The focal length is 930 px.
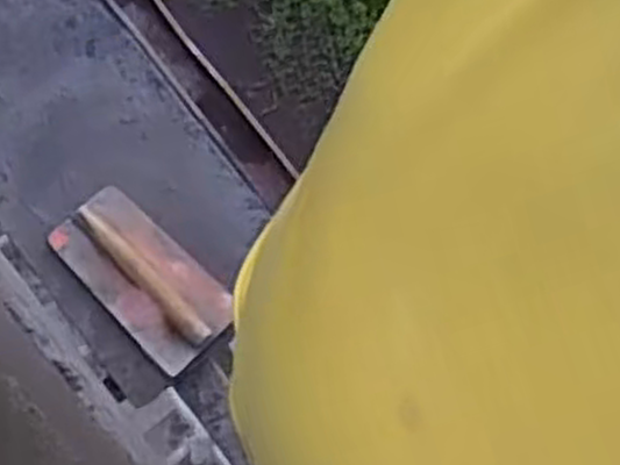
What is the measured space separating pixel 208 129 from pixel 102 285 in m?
0.317

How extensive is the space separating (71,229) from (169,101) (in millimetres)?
272

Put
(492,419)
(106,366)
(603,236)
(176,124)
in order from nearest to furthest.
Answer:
(603,236), (492,419), (106,366), (176,124)

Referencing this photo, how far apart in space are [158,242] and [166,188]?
91 mm

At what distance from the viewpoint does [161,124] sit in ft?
4.950

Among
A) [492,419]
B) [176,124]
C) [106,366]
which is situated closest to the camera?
[492,419]

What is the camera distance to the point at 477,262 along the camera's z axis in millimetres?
276

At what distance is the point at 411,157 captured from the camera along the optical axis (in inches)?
11.50

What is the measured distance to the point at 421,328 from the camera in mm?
303

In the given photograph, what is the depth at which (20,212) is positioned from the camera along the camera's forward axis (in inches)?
55.93

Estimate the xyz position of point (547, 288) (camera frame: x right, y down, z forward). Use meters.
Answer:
(0.064, 0.015, 0.254)

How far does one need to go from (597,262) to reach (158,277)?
1.226 metres

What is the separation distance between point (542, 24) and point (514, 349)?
0.300 ft

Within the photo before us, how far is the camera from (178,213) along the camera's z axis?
4.825 feet

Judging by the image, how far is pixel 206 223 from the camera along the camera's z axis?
1474 mm

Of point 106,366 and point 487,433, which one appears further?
point 106,366

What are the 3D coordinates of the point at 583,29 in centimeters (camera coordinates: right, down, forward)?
(6.8, -5.0, 23.1)

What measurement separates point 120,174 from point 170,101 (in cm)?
15.5

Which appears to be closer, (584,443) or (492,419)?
(584,443)

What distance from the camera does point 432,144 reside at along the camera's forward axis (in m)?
0.283

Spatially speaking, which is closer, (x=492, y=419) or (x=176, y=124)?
(x=492, y=419)

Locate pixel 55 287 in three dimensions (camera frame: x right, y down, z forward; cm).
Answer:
(-38.7, 8.4, 139.2)

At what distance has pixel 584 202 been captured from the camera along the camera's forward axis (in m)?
0.239
